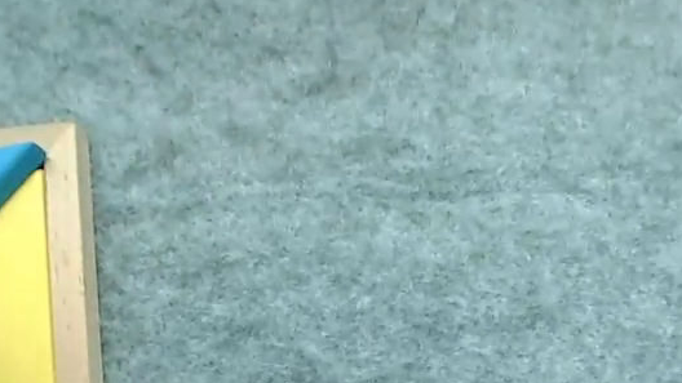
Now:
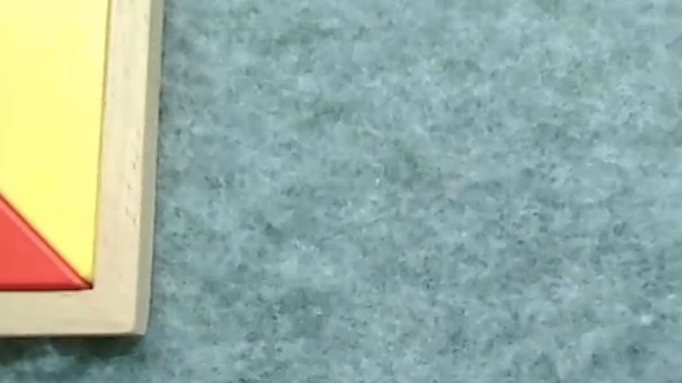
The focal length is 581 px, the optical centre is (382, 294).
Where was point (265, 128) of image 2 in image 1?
[192, 348]
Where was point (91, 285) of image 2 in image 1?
out of view
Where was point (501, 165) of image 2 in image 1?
[389, 357]
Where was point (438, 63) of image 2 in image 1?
[330, 276]
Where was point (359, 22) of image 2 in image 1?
[262, 248]
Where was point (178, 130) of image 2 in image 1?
[120, 359]
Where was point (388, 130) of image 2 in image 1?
[294, 338]
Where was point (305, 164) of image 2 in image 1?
[228, 375]
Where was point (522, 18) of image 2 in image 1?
[396, 229]
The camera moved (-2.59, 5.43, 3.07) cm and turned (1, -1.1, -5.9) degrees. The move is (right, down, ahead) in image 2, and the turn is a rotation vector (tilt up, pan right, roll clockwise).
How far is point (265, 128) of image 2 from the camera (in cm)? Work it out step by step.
Same point in image 1: (192, 348)
Lens distortion: small
Without the rotation = (192, 348) rotated by (-1, 1.1, 5.9) degrees = (199, 339)
Parallax in y = 339 - 128 = 211 px
Pixels from centre = 339 - 294 = 45 px
Depth = (focal length * move down - pixels from centre * move ahead) / parallax = (581 * 5.43 - 45 * 3.07) / 211 = (3154.83 - 138.15) / 211 = 3016.68 / 211 = 14.3 cm
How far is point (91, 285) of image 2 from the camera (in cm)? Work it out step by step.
Same point in image 1: out of view, so can't triangulate
Depth: about 12.8 cm
